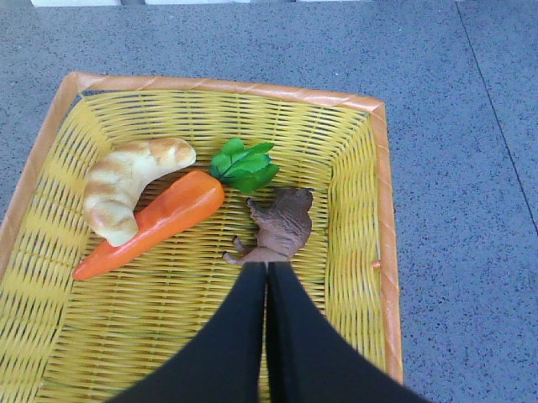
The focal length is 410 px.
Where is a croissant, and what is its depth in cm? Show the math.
Position in the image: (116, 180)
Opposite edges: (91, 228), (164, 138)
Size in the image = sqrt((164 - 91)^2 + (228 - 138)^2) = 116 px
Actual size ≈ 10.2 cm
Distance from the camera = focal length * actual size / size in the image = 410 * 10.2 / 116 = 36.1 cm
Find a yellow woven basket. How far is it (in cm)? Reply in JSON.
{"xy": [79, 340], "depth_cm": 33.4}
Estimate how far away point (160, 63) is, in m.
0.46
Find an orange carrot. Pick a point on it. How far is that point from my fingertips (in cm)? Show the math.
Where the fingertips would meet: pixel (276, 305), depth ≈ 11.7 cm
Orange carrot: pixel (195, 196), depth ≈ 35.0 cm
Ahead = object depth - fingertip depth = 35.0 - 11.7 = 23.3 cm
Right of the fingertips ≈ -6.3 cm
Down from the fingertips ≈ -2.8 cm
Straight-line distance = sqrt(ahead^2 + right^2 + down^2) = sqrt(23.3^2 + (-6.3)^2 + (-2.8)^2) = 24.3 cm
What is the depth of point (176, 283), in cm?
35.9
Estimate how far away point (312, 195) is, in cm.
37.6
